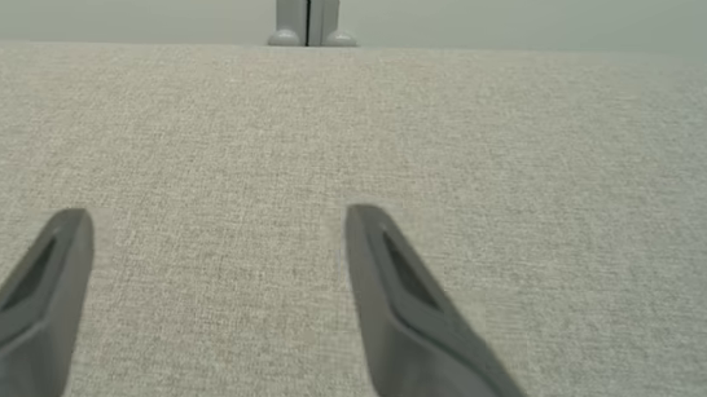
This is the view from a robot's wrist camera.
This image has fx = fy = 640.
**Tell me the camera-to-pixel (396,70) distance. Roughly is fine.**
I'd estimate 40 centimetres.

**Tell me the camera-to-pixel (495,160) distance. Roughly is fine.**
I'd estimate 31 centimetres.

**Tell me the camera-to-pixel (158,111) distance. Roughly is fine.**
I'd estimate 33 centimetres.

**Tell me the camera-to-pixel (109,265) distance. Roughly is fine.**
I'd estimate 23 centimetres.

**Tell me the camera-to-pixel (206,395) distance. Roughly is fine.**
I'd estimate 19 centimetres.

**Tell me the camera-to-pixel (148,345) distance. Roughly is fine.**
I'd estimate 20 centimetres.

